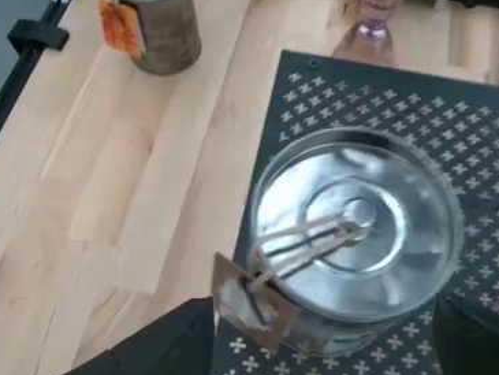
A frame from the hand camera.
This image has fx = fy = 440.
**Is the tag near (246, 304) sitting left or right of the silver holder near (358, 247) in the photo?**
Left

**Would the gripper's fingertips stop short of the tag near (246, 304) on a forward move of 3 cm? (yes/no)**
Yes

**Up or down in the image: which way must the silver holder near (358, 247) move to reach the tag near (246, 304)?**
Down

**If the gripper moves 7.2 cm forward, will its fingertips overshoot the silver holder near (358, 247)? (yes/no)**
Yes

